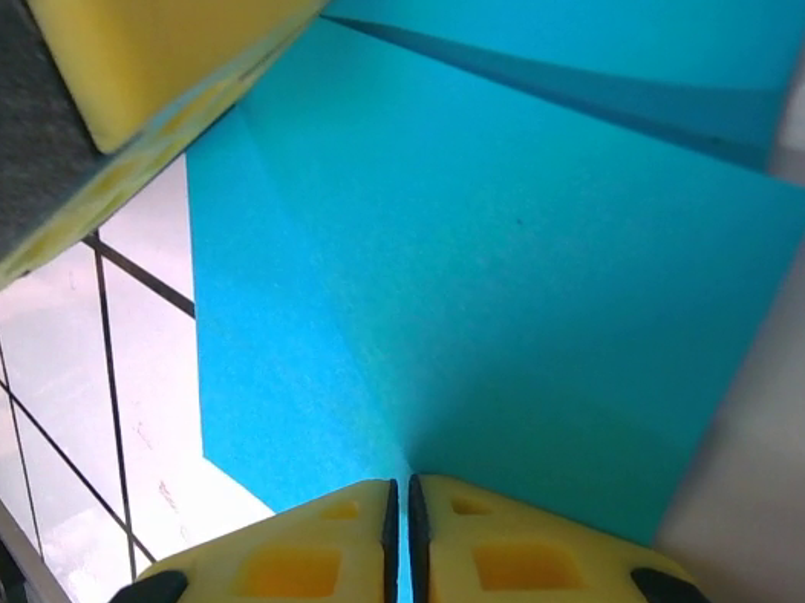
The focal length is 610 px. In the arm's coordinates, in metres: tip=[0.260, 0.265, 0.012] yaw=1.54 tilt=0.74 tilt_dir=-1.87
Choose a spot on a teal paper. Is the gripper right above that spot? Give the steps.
Teal paper: at (681, 2)
Going straight down, the gripper lands at: (418, 500)
Offset right in the image ≈ 0.033 m
Offset up in the image ≈ 0.068 m
Image right, in the arm's axes = (cos(yaw), sin(yaw)) = (cos(1.54), sin(1.54)) = (0.031, 1.000)
Image up, in the arm's axes = (-sin(yaw), cos(yaw)) = (-1.000, 0.031)
Move = offset right × image right + offset up × image up = 0.033 × (0.031, 1.000) + 0.068 × (-1.000, 0.031) = (-0.067, 0.035) m
Target = tip + move = (0.260, 0.265) + (-0.067, 0.035) = (0.193, 0.300) m
Distance to move = √((-0.067)² + 0.035²) = 0.076 m
Lined up (within 0.02 m)? 0.076 ≥ 0.02, so no
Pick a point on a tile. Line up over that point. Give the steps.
Tile: at (147, 231)
Going straight down, the gripper lands at: (418, 500)
Offset right in the image ≈ -0.075 m
Offset up in the image ≈ 0.035 m
Image right, in the arm's axes = (cos(yaw), sin(yaw)) = (cos(1.54), sin(1.54)) = (0.031, 1.000)
Image up, in the arm's axes = (-sin(yaw), cos(yaw)) = (-1.000, 0.031)
Move = offset right × image right + offset up × image up = -0.075 × (0.031, 1.000) + 0.035 × (-1.000, 0.031) = (-0.037, -0.074) m
Target = tip + move = (0.260, 0.265) + (-0.037, -0.074) = (0.223, 0.191) m
Distance to move = √((-0.037)² + (-0.074)²) = 0.083 m
Lined up before moving (within 0.02 m)? 0.083 ≥ 0.02, so no
